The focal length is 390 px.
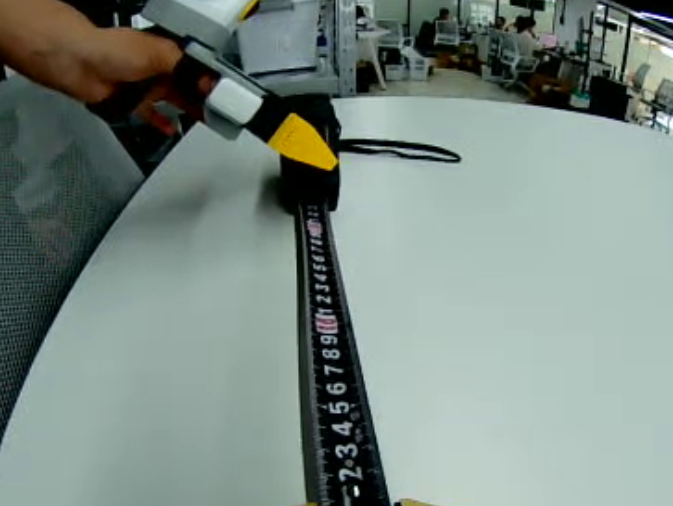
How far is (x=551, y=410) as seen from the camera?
14.7 cm

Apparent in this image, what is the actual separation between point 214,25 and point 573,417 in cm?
31.1

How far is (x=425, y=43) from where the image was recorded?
5.485 meters

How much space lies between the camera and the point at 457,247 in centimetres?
25.7

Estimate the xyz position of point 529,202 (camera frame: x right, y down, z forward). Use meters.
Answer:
(0.166, -0.049, 0.312)

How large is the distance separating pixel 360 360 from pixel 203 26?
0.777ft

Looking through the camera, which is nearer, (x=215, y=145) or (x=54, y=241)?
(x=54, y=241)

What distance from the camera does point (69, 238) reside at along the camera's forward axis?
310 mm

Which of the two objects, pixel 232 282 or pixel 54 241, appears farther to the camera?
pixel 54 241

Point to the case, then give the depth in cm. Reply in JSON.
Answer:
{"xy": [314, 182], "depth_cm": 29.2}

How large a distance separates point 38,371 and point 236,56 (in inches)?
53.14

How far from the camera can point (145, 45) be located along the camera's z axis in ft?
0.716

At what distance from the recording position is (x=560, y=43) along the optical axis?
414.9cm

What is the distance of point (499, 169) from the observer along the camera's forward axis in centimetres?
37.3

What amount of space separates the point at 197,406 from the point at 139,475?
4.3cm

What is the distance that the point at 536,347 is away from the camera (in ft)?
0.588

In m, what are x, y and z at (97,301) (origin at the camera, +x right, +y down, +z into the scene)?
(-0.166, 0.026, 0.234)

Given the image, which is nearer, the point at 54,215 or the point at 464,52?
the point at 54,215
